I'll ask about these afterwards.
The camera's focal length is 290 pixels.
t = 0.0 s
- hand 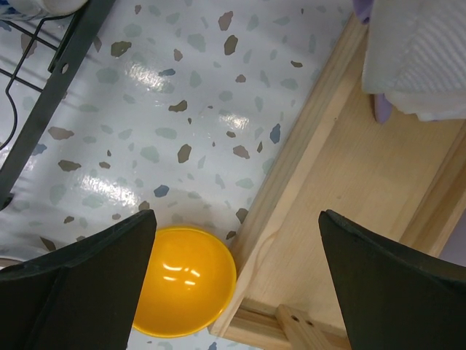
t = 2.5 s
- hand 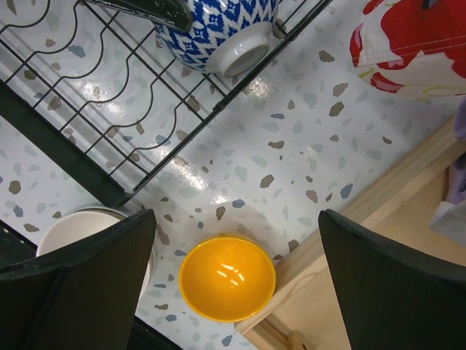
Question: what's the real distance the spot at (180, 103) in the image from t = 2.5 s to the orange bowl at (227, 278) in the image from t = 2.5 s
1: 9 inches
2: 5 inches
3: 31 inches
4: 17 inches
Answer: 1: 9 inches

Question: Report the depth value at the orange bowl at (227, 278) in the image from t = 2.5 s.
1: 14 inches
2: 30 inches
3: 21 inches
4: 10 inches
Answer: 1: 14 inches

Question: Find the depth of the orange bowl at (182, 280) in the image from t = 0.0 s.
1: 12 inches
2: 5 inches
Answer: 1: 12 inches

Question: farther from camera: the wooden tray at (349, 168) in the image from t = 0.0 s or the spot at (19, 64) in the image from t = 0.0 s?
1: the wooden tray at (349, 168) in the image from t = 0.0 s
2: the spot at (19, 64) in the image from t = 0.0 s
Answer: 1: the wooden tray at (349, 168) in the image from t = 0.0 s

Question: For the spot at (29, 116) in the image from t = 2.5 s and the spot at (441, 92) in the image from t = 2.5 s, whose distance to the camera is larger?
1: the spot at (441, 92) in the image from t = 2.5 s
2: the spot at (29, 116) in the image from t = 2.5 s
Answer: 2: the spot at (29, 116) in the image from t = 2.5 s

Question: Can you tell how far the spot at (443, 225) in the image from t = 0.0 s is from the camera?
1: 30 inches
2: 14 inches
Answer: 2: 14 inches

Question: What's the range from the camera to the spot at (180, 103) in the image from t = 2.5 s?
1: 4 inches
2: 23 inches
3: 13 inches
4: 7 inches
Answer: 3: 13 inches

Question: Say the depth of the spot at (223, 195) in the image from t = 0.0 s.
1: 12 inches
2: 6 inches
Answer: 1: 12 inches

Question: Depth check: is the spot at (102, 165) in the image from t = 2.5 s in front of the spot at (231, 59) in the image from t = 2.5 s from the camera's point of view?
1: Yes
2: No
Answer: 2: No

